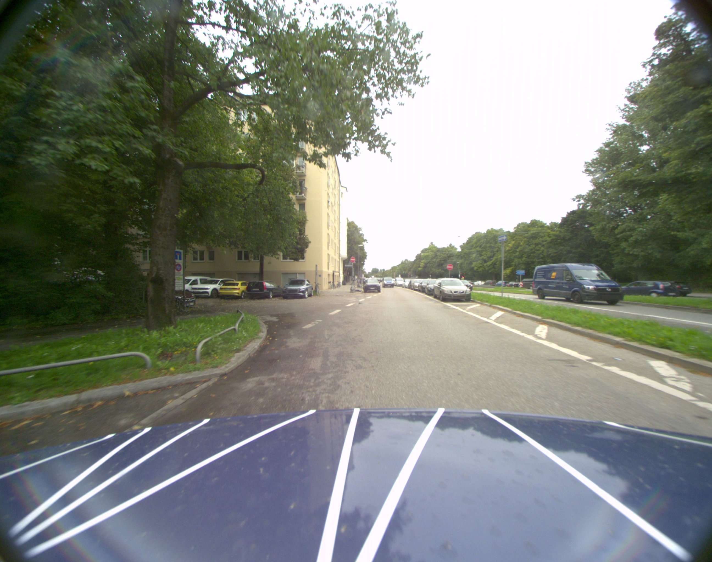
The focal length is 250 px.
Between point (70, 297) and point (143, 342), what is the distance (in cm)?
639

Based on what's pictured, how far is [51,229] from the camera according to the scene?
309 inches

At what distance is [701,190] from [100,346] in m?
23.0

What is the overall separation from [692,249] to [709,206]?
1009 inches

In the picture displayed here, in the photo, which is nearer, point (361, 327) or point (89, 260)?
point (361, 327)

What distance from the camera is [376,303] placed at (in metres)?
15.2

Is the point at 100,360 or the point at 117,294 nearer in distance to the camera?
the point at 100,360

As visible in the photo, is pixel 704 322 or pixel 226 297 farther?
pixel 226 297

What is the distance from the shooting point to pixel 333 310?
1291 centimetres

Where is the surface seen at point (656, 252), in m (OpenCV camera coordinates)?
(38.30, -4.02, 32.05)

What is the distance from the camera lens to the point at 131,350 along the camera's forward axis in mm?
4957

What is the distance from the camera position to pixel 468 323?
8.35m

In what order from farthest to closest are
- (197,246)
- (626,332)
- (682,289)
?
(682,289)
(197,246)
(626,332)

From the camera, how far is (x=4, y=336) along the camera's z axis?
23.3 feet

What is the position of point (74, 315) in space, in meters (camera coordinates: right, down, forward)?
(-9.60, 1.09, 8.49)

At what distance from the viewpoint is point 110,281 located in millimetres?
9360

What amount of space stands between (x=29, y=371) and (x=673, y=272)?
5533 cm

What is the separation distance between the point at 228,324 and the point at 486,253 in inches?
3231

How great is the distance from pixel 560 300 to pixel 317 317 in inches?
674

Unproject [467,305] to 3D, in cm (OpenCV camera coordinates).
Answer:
(609, 117, 1384)

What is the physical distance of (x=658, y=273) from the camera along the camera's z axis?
113 feet

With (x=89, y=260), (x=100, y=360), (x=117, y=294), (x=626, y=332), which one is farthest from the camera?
(x=117, y=294)

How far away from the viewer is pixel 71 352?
4822 mm
